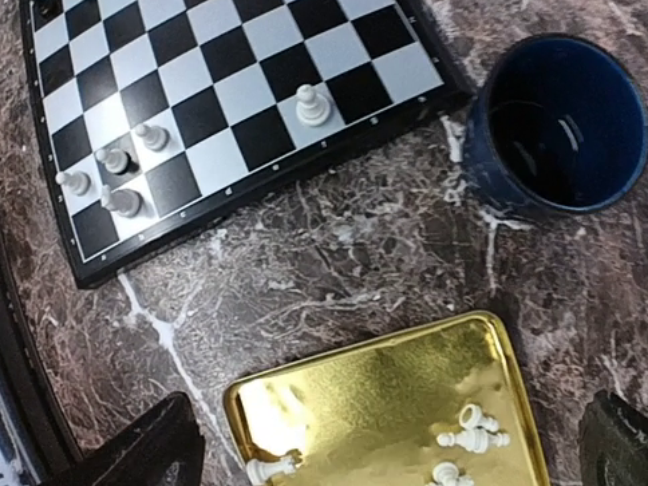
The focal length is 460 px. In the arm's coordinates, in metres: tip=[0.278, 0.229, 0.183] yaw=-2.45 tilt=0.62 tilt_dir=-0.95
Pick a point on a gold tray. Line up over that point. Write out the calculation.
Gold tray: at (362, 411)
Going straight down, the gripper lands at: (377, 331)
Error right in the picture ~ -0.010 m
Error up in the picture ~ -0.049 m
Picture right, in the arm's axes = (cos(yaw), sin(yaw)) = (cos(-2.45), sin(-2.45)) = (-0.770, -0.638)
Picture up, in the arm's axes = (-sin(yaw), cos(yaw)) = (0.638, -0.770)
Move = error right * picture right + error up * picture up = -0.010 * (-0.770, -0.638) + (-0.049) * (0.638, -0.770) = (-0.024, 0.044) m
Goal = tip + move = (0.278, 0.229) + (-0.024, 0.044) = (0.254, 0.273) m
Length of the move = sqrt((-0.024)**2 + 0.044**2) = 0.050 m
Already lined up (within 0.02 m)? 0.050 >= 0.02, so no
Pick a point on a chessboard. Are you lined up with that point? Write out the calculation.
Chessboard: at (182, 30)
Going straight down, the gripper lands at: (377, 331)
Error right in the picture ~ -0.132 m
Error up in the picture ~ 0.190 m
Picture right, in the arm's axes = (cos(yaw), sin(yaw)) = (cos(-2.45), sin(-2.45)) = (-0.770, -0.638)
Picture up, in the arm's axes = (-sin(yaw), cos(yaw)) = (0.638, -0.770)
Move = error right * picture right + error up * picture up = -0.132 * (-0.770, -0.638) + 0.190 * (0.638, -0.770) = (0.223, -0.062) m
Goal = tip + move = (0.278, 0.229) + (0.223, -0.062) = (0.501, 0.167) m
Length of the move = sqrt(0.223**2 + (-0.062)**2) = 0.231 m
Lined up (within 0.02 m)? 0.231 >= 0.02, so no
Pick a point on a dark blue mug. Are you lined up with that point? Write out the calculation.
Dark blue mug: at (560, 138)
Going straight down, the gripper lands at: (377, 331)
Error right in the picture ~ 0.114 m
Error up in the picture ~ 0.117 m
Picture right, in the arm's axes = (cos(yaw), sin(yaw)) = (cos(-2.45), sin(-2.45)) = (-0.770, -0.638)
Picture up, in the arm's axes = (-sin(yaw), cos(yaw)) = (0.638, -0.770)
Move = error right * picture right + error up * picture up = 0.114 * (-0.770, -0.638) + 0.117 * (0.638, -0.770) = (-0.013, -0.163) m
Goal = tip + move = (0.278, 0.229) + (-0.013, -0.163) = (0.265, 0.066) m
Length of the move = sqrt((-0.013)**2 + (-0.163)**2) = 0.164 m
Lined up (within 0.02 m)? 0.164 >= 0.02, so no
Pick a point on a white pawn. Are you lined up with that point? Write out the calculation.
White pawn: at (313, 107)
Going straight down, the gripper lands at: (377, 331)
Error right in the picture ~ -0.036 m
Error up in the picture ~ 0.124 m
Picture right, in the arm's axes = (cos(yaw), sin(yaw)) = (cos(-2.45), sin(-2.45)) = (-0.770, -0.638)
Picture up, in the arm's axes = (-sin(yaw), cos(yaw)) = (0.638, -0.770)
Move = error right * picture right + error up * picture up = -0.036 * (-0.770, -0.638) + 0.124 * (0.638, -0.770) = (0.107, -0.073) m
Goal = tip + move = (0.278, 0.229) + (0.107, -0.073) = (0.385, 0.156) m
Length of the move = sqrt(0.107**2 + (-0.073)**2) = 0.130 m
Lined up (within 0.02 m)? 0.130 >= 0.02, so no
